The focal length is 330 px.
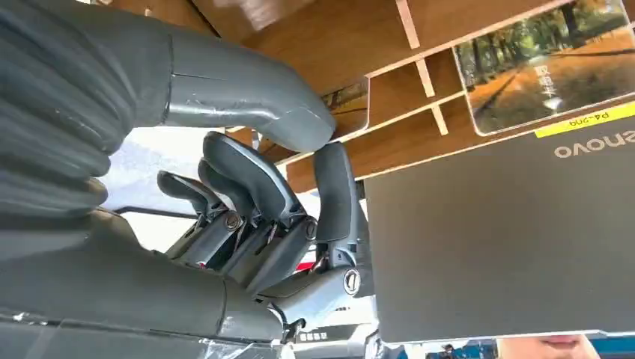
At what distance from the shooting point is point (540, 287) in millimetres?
202

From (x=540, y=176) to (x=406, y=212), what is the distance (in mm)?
98

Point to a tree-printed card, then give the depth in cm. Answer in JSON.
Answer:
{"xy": [544, 63], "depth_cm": 12.7}

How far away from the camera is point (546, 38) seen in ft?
0.412

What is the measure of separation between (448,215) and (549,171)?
0.076 meters

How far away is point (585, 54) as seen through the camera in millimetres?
121

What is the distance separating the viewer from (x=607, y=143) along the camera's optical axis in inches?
8.81

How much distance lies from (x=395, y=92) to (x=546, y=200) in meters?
0.149

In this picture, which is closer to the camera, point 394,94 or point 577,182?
point 394,94

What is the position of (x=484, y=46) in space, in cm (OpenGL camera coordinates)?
(7.0, 5.7, -13.5)

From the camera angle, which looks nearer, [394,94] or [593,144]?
[394,94]

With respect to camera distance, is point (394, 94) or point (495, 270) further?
point (495, 270)

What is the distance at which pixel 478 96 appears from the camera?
139mm

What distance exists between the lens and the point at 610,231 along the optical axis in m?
0.201

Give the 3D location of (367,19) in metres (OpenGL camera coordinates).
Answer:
(0.022, 0.074, -0.147)

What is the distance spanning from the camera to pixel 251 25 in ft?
0.564

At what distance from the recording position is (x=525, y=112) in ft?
0.431

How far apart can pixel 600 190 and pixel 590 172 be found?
0.046 feet
